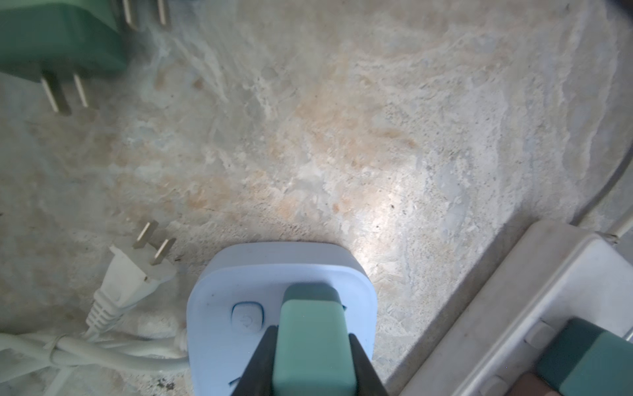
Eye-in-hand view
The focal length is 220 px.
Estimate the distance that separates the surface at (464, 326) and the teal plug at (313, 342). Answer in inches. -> Roughly 5.4 in in a straight line.
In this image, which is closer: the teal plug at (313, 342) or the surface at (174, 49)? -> The teal plug at (313, 342) is in front.
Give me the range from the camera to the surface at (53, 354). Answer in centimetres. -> Approximately 10.7 cm.
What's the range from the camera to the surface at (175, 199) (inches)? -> 4.8 in, roughly.
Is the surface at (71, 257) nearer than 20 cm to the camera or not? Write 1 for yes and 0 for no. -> 1
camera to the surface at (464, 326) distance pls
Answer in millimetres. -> Looks like 154 mm.
